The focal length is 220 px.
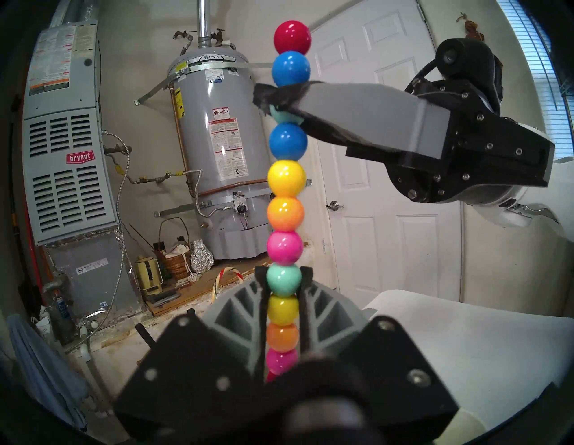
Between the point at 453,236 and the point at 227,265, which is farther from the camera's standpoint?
the point at 227,265

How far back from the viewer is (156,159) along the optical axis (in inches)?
62.19

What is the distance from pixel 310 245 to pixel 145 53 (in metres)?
2.067

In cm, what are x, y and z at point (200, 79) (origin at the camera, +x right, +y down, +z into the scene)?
(-54.7, -90.9, 127.3)

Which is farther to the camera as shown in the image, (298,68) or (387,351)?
(298,68)

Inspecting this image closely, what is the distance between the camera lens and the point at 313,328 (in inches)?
3.08

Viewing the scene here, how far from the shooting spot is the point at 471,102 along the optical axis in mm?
101

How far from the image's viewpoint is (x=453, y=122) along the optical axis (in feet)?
0.314

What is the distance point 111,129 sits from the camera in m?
1.356

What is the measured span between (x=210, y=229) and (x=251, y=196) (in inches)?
14.16

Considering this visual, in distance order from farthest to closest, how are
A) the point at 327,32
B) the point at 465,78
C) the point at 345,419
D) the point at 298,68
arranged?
the point at 327,32, the point at 465,78, the point at 298,68, the point at 345,419

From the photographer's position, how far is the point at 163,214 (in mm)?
1592

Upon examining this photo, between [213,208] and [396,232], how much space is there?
3.732ft

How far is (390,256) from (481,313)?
37.83 inches

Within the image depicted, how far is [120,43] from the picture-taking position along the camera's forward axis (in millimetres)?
1316

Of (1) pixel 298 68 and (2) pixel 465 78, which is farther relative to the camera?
(2) pixel 465 78

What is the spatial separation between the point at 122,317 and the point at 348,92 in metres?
1.326

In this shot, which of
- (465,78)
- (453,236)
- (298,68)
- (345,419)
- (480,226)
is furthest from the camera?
(453,236)

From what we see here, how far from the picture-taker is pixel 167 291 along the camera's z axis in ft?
3.639

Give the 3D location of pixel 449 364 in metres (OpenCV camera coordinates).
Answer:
(0.257, 0.224, 0.286)

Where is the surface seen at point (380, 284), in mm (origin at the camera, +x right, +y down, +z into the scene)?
(620, 408, 1387)

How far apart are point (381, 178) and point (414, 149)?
1251 millimetres

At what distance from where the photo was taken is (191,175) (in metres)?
1.368
